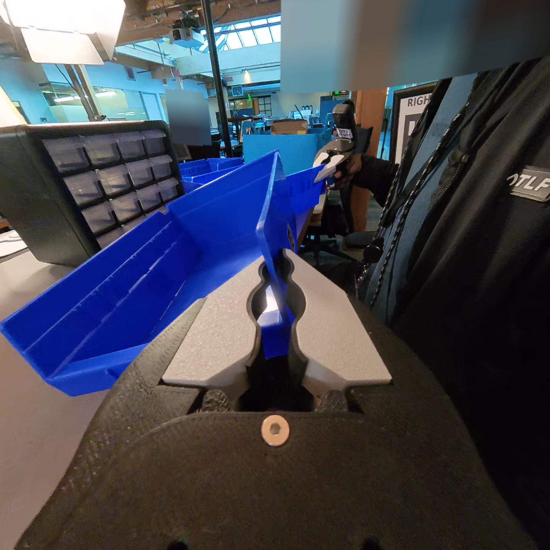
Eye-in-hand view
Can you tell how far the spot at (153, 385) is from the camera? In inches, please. 2.5 in
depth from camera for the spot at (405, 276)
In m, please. 0.269 m
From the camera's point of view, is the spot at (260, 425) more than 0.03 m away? yes
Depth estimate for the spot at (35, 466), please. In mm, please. 171 mm
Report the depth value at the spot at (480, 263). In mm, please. 187 mm
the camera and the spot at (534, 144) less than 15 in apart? yes
